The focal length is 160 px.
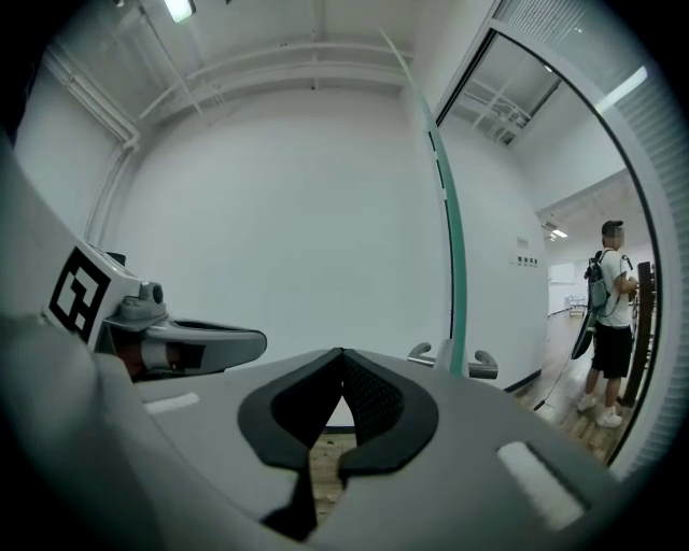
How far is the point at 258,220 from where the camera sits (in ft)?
3.331

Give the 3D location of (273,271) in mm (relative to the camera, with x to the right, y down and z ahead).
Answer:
(-458, -5, 986)

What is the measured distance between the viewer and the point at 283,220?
1.023 meters

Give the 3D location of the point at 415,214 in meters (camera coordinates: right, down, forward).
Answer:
(0.484, -0.405, 1.048)

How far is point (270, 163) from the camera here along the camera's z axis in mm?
1065

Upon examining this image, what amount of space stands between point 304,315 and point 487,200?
3.930 feet

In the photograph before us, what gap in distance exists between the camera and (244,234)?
1001 millimetres

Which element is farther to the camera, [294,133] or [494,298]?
[294,133]

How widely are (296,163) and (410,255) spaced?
1.081 metres

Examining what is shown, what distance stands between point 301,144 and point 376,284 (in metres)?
1.244

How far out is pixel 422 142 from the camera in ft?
3.360

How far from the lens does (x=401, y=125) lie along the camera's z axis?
1.165 meters

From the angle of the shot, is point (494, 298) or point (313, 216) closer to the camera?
point (494, 298)

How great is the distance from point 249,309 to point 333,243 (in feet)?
2.282

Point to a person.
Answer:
(610, 313)

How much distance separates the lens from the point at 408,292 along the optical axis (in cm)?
99.0

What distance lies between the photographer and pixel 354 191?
106.4cm
